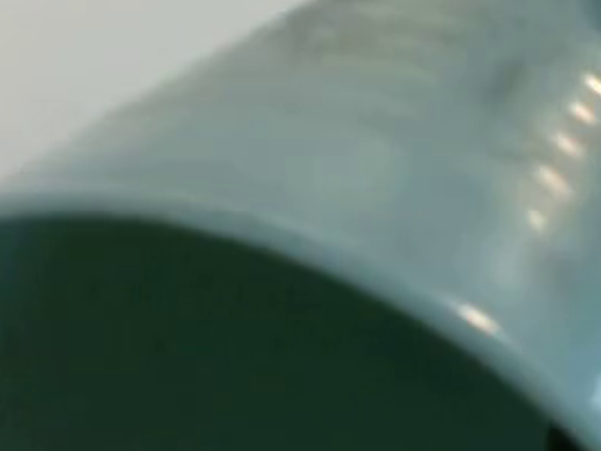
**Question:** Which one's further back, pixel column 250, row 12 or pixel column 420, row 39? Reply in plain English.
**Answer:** I'd go with pixel column 250, row 12.

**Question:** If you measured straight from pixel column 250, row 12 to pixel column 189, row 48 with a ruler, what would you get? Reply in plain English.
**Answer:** It comes to 6.6 cm.

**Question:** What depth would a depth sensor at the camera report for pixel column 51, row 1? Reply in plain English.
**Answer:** About 61.7 cm from the camera.

